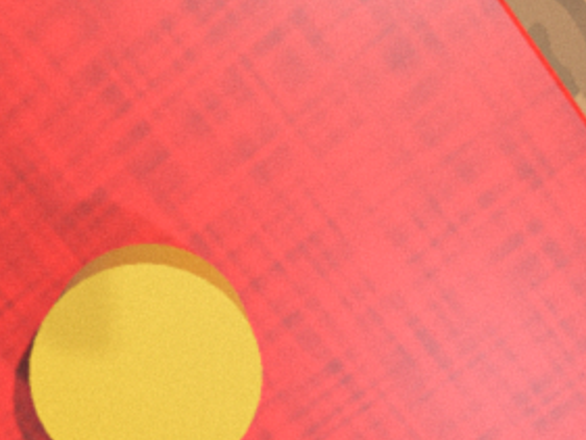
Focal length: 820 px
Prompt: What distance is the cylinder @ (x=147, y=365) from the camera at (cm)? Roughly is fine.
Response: 17

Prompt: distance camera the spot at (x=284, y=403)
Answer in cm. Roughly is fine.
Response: 21

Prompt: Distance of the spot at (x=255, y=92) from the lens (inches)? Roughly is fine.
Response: 8

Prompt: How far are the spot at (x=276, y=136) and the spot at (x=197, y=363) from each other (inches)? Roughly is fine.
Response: 2

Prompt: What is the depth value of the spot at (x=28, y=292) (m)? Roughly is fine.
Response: 0.19

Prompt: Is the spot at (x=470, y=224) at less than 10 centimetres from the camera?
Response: No.

